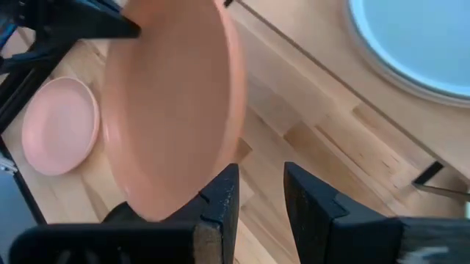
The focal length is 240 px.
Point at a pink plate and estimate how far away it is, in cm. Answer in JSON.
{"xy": [61, 125], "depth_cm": 49.7}
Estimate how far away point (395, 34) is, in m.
0.18
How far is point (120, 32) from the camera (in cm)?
21.9
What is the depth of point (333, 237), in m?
0.06
